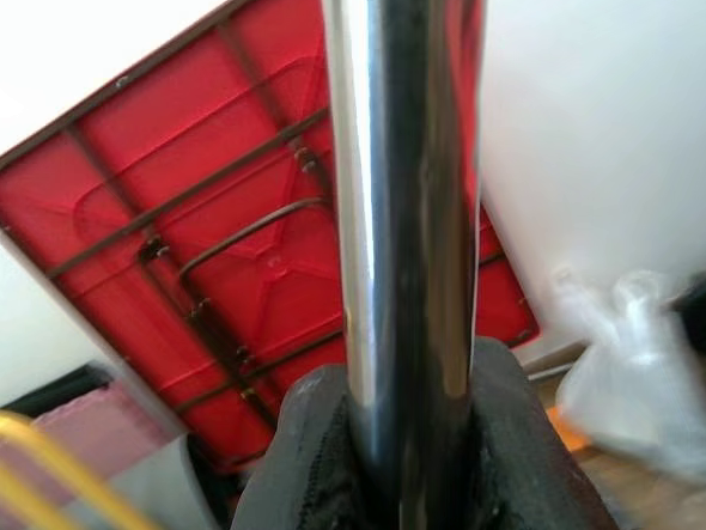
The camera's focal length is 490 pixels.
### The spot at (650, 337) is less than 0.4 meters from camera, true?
no

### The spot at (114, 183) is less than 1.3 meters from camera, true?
yes

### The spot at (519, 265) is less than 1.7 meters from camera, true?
yes

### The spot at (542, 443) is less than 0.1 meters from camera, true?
yes

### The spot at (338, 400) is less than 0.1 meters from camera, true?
yes

